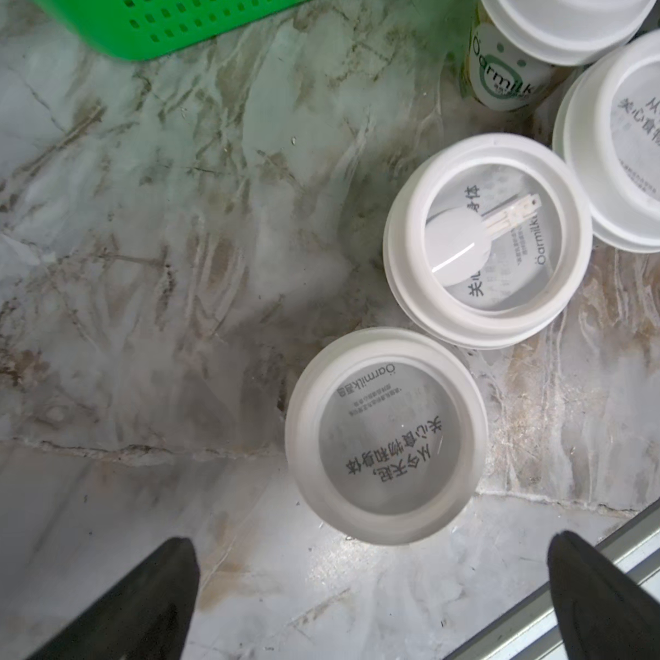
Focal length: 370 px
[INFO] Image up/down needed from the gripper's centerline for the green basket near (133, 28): up
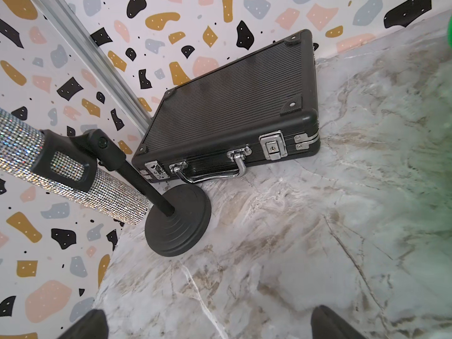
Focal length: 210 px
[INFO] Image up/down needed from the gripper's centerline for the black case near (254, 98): up
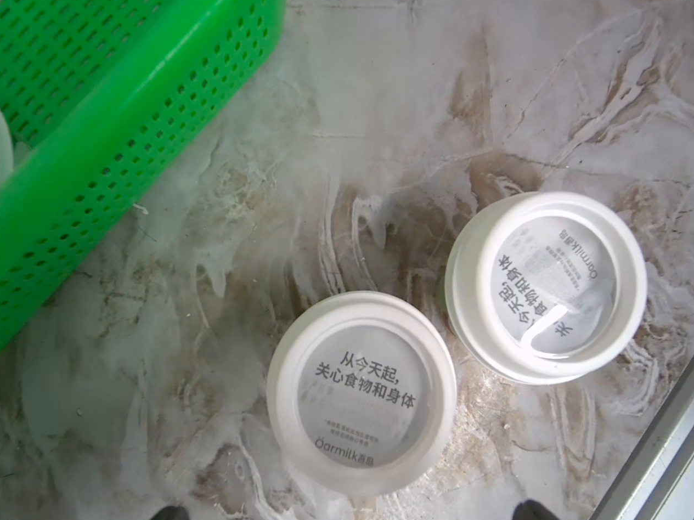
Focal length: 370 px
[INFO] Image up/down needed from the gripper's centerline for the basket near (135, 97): up
